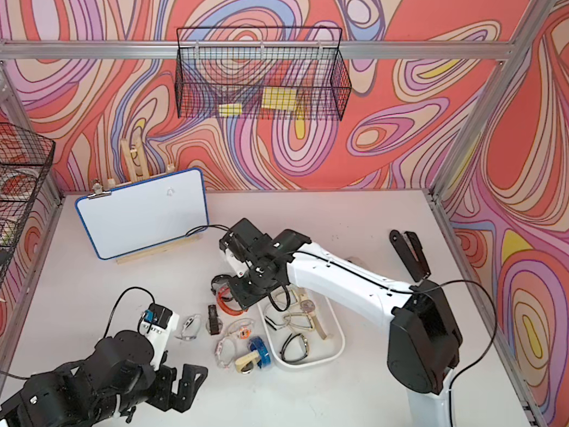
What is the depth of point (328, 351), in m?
0.910
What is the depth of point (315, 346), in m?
0.913
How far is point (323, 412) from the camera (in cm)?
83.0
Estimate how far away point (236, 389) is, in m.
0.866
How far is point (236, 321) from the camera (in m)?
0.950
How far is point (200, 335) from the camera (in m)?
0.941
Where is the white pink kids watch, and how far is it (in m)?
(224, 351), 0.905 m
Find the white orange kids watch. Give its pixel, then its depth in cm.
(245, 333), 91.9 cm
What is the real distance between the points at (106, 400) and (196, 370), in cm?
14.6
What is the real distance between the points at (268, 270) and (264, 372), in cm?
33.7
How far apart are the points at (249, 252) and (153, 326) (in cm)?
20.7
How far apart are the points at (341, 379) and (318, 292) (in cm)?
36.0
